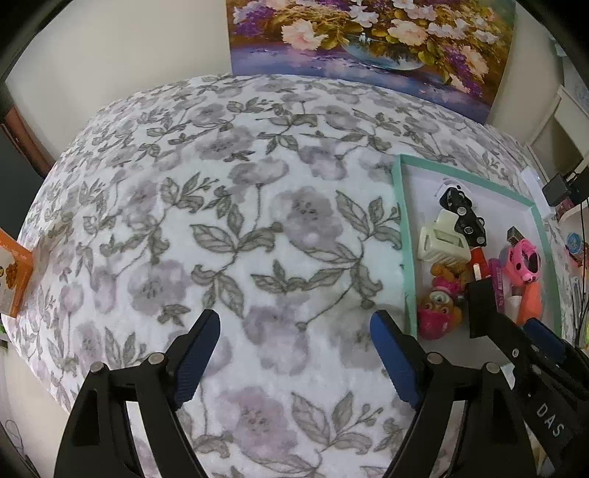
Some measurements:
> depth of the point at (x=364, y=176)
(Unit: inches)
9.5 in or so.
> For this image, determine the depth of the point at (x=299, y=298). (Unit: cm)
19.0 cm.
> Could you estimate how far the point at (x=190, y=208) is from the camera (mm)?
Somewhere near 227 mm.
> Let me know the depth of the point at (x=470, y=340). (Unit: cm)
Roughly 16.4 cm from the viewpoint.
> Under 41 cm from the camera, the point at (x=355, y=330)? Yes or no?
yes
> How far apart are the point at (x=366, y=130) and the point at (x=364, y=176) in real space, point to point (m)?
Estimated: 0.095 m.
